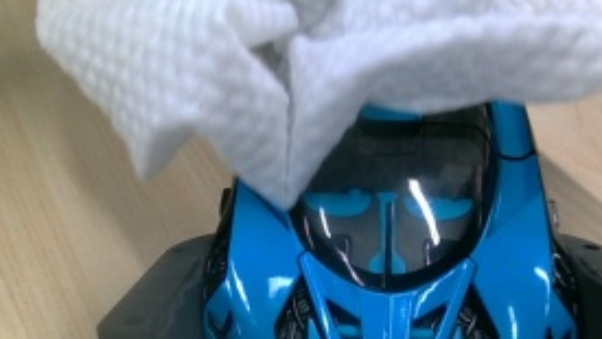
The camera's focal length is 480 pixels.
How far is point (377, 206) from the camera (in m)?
0.08
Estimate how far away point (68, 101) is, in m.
0.14
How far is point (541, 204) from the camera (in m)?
0.08
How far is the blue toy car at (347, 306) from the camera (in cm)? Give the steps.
Real size ≈ 5.7 cm
Opposite edges: (205, 325), (565, 279)
Size in pixels = √((565 - 205)² + (325 - 279)²) = 363 px
Distance = focal length × real size / size in pixels = 480 × 5.7 / 363 = 7.5 cm
